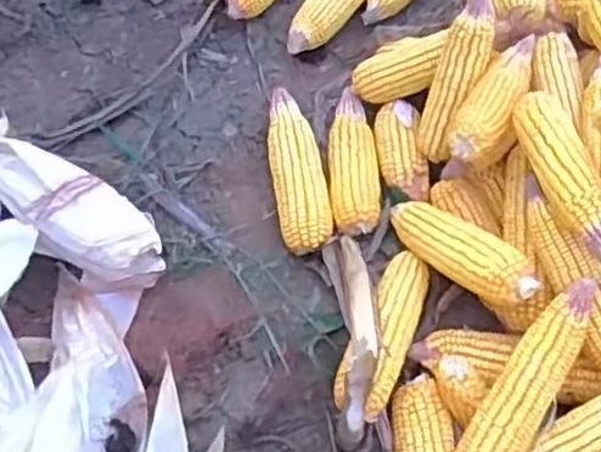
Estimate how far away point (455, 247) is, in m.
0.689
